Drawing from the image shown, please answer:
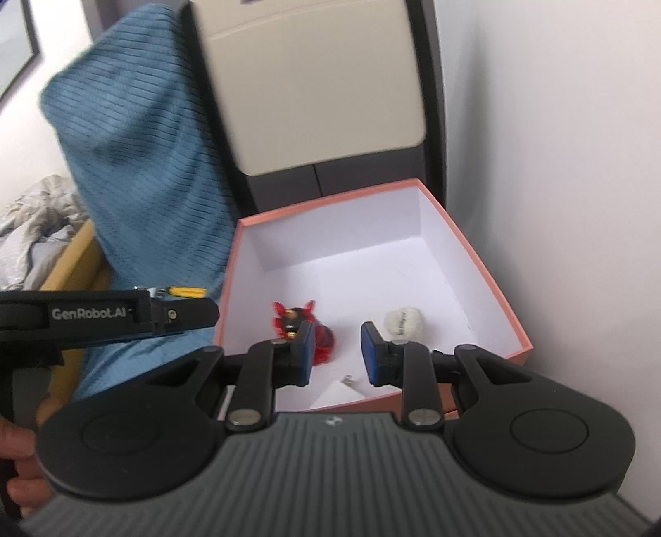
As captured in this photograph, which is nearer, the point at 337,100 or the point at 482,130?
the point at 337,100

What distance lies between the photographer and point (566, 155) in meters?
0.29

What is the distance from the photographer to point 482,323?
1.058ft

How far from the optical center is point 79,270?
18.17 inches

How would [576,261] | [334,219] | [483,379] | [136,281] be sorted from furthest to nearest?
[136,281] → [334,219] → [576,261] → [483,379]

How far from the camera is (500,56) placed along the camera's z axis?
1.154 feet

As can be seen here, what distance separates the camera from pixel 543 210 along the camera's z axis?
14.63 inches

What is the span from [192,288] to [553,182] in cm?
64.1

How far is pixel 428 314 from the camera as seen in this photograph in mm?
406

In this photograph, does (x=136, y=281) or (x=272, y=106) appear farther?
(x=136, y=281)

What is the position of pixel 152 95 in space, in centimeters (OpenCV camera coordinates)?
(-28.8, -25.2, 36.1)

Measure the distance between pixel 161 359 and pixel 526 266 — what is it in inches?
25.43

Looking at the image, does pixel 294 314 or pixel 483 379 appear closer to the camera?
pixel 483 379

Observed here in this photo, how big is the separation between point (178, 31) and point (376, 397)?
0.53m

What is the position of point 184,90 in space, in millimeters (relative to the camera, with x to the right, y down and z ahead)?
(-230, -253, 367)

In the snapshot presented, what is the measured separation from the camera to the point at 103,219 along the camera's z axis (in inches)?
19.20

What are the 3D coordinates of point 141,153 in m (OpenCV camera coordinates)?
(-0.342, -0.182, 0.429)

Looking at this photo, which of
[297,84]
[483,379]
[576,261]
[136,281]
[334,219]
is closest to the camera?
[483,379]

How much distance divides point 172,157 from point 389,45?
1.255 ft

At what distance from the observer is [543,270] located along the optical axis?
39.6 cm

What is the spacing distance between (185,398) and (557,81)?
0.45 metres

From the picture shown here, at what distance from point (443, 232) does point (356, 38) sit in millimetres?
301

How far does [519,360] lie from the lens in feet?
0.73
